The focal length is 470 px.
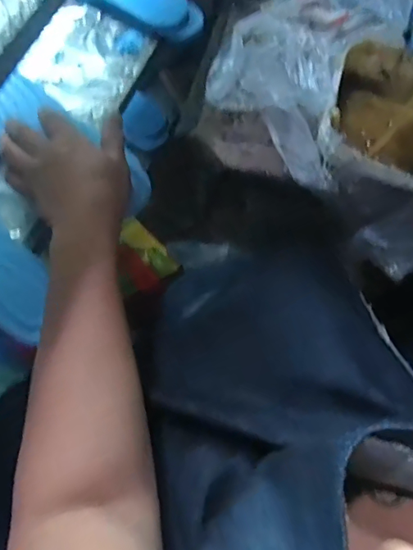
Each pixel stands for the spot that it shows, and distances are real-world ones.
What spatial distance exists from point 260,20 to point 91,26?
217mm

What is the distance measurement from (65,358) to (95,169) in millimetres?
162

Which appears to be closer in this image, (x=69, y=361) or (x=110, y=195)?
(x=69, y=361)

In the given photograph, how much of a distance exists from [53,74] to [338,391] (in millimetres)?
464

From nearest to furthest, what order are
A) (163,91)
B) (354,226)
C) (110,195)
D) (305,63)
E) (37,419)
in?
(37,419) < (110,195) < (305,63) < (354,226) < (163,91)

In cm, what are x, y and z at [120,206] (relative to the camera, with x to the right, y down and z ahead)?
(-7.5, -6.0, 40.8)

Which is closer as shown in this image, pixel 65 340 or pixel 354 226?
pixel 65 340

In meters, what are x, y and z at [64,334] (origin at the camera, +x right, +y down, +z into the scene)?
(-0.106, 0.043, 0.356)

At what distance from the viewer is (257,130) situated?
1.668 feet

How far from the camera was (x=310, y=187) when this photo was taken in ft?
1.63

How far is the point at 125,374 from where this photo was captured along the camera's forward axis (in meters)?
0.37

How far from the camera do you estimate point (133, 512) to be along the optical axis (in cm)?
34.3

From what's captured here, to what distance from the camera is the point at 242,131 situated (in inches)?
19.75

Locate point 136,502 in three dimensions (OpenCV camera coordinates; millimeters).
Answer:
(-49, 156, 347)

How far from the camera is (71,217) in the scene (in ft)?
1.29

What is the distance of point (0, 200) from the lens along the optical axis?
48.7cm

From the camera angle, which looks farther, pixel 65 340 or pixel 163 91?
pixel 163 91

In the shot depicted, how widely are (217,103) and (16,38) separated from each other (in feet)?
0.73

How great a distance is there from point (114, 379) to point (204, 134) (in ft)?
0.91

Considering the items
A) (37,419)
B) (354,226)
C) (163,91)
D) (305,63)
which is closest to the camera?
(37,419)

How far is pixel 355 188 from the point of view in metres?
0.47

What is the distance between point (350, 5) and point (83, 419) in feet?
1.62

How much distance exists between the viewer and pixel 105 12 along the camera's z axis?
0.56 meters
